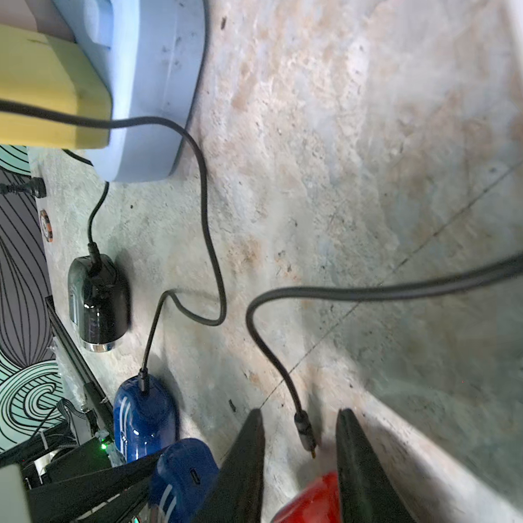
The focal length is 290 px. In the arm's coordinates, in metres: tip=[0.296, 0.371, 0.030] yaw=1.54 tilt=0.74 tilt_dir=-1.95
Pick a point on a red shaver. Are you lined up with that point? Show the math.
Red shaver: pixel (304, 498)
Going straight down, the gripper lands at: (334, 391)
Error right in the image ≈ 0.000 m
Error up in the image ≈ -0.032 m
Image right, in the arm's axes = (cos(yaw), sin(yaw)) = (cos(1.54), sin(1.54)) = (0.031, 1.000)
Image up, in the arm's axes = (-sin(yaw), cos(yaw)) = (-1.000, 0.031)
Move = error right × image right + error up × image up = 0.000 × (0.031, 1.000) + (-0.032) × (-1.000, 0.031) = (0.032, -0.001) m
Target = tip + move = (0.296, 0.371) + (0.032, -0.001) = (0.328, 0.370) m
Distance to move = √(0.032² + (-0.001)²) = 0.032 m
Lined up (within 0.02 m)? 0.032 ≥ 0.02, so no
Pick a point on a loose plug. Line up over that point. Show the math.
Loose plug: pixel (305, 430)
Going straight down, the gripper lands at: (334, 391)
Error right in the image ≈ -0.011 m
Error up in the image ≈ -0.022 m
Image right, in the arm's axes = (cos(yaw), sin(yaw)) = (cos(1.54), sin(1.54)) = (0.031, 1.000)
Image up, in the arm's axes = (-sin(yaw), cos(yaw)) = (-1.000, 0.031)
Move = error right × image right + error up × image up = -0.011 × (0.031, 1.000) + (-0.022) × (-1.000, 0.031) = (0.022, -0.012) m
Target = tip + move = (0.296, 0.371) + (0.022, -0.012) = (0.318, 0.359) m
Distance to move = √(0.022² + (-0.012)²) = 0.025 m
Already lined up (within 0.02 m)? 0.025 ≥ 0.02, so no
